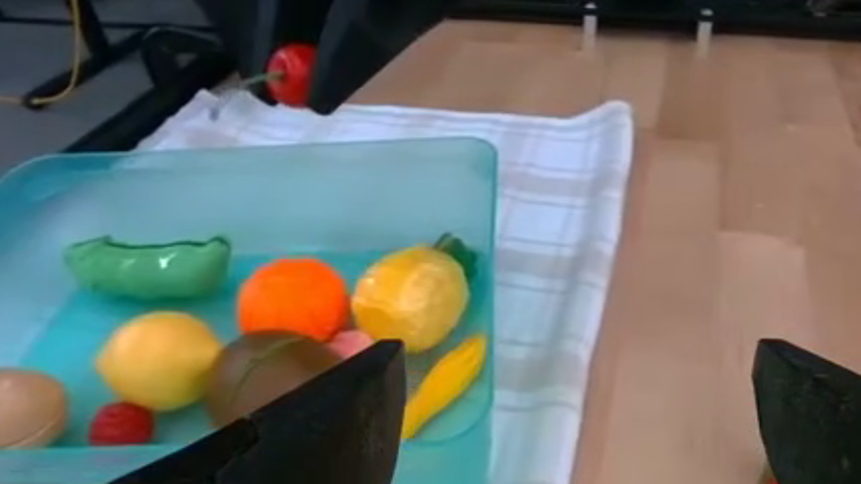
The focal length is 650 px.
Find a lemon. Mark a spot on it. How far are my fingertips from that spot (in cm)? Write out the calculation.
Where the fingertips would meet: at (576, 374), depth ≈ 11.0 cm
Lemon: at (154, 361), depth ≈ 27.0 cm
Forward = object depth − fingertip depth = 27.0 − 11.0 = 16.0 cm
Right of the fingertips ≈ -16.2 cm
Down from the fingertips ≈ 2.3 cm
Total distance = √(forward² + right² + down²) = √(16.0² + (-16.2)² + 2.3²) = 22.9 cm
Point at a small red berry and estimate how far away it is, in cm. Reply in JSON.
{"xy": [122, 425], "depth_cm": 26.4}
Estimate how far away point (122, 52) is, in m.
2.696
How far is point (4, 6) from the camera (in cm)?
316.3
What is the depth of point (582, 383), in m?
0.293
